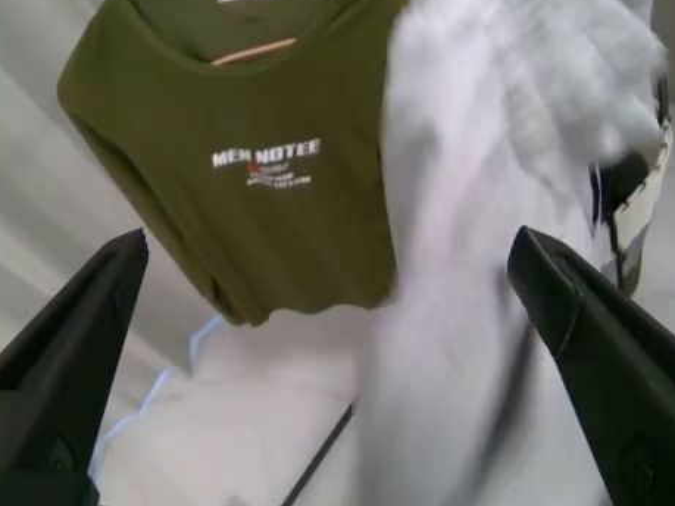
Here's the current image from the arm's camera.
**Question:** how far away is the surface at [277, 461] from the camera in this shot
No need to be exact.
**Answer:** 1193 mm

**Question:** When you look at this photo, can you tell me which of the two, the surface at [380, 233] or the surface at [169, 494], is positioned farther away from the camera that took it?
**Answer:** the surface at [169, 494]

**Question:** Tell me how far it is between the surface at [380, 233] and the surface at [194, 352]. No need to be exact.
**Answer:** 1006 mm

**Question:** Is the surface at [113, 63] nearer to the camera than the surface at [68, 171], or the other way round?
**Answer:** the surface at [113, 63]

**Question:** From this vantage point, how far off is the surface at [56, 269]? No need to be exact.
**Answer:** 1049 mm

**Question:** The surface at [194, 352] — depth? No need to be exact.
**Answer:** 1482 mm

